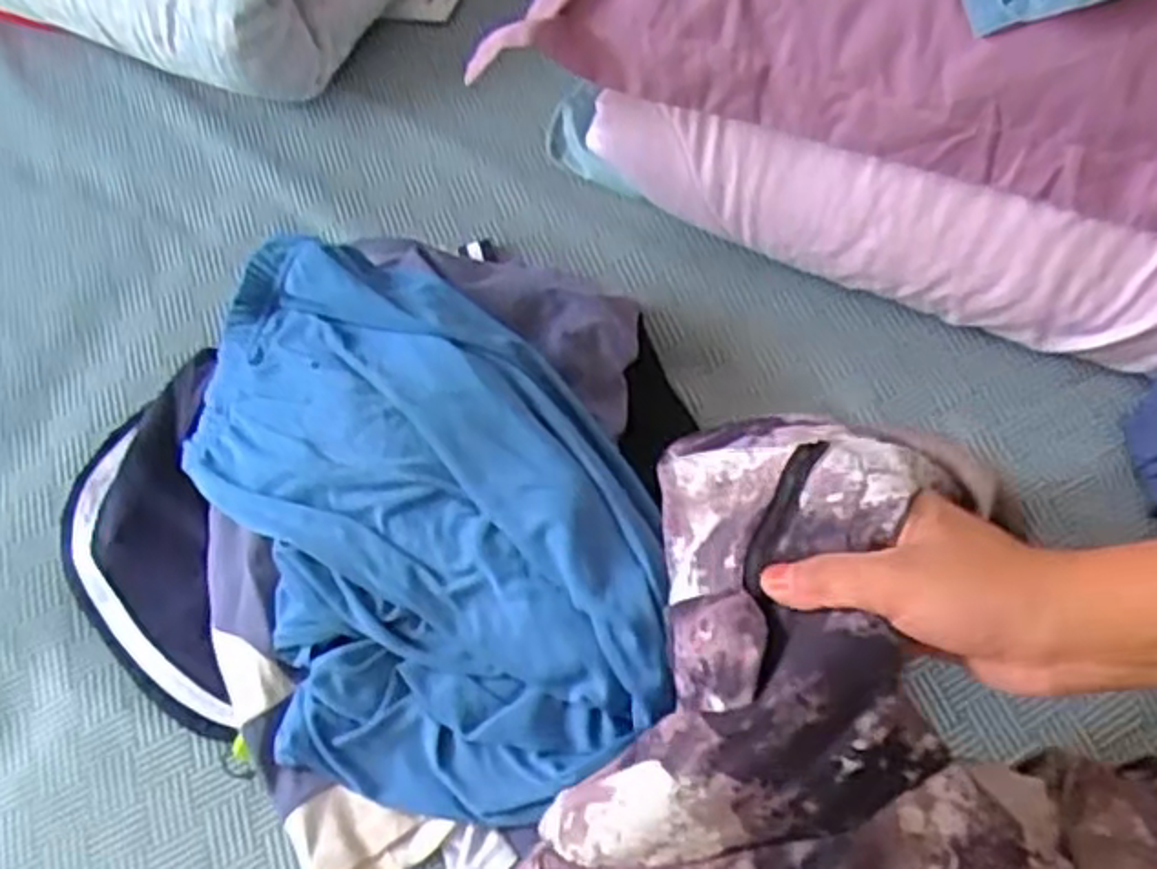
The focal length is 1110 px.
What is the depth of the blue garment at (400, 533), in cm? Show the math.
Endpoints: (426, 271), (426, 816)
Physical size ≈ 34.7 cm
Size in the image = 816 - 271 = 545 px
Distance from the camera = focal length · physical size / size in the image = 1110 · 34.7 / 545 = 70.7 cm
